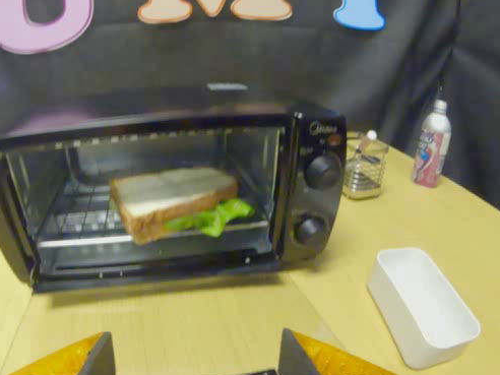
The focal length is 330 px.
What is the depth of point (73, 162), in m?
0.444
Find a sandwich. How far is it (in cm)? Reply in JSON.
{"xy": [168, 201], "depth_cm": 29.5}
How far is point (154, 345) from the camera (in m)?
0.267
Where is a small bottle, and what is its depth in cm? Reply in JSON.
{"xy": [434, 133], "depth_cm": 50.0}
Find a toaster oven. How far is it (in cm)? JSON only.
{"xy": [96, 140], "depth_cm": 25.0}
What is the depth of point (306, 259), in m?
0.373
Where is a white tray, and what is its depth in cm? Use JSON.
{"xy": [434, 326], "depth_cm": 24.8}
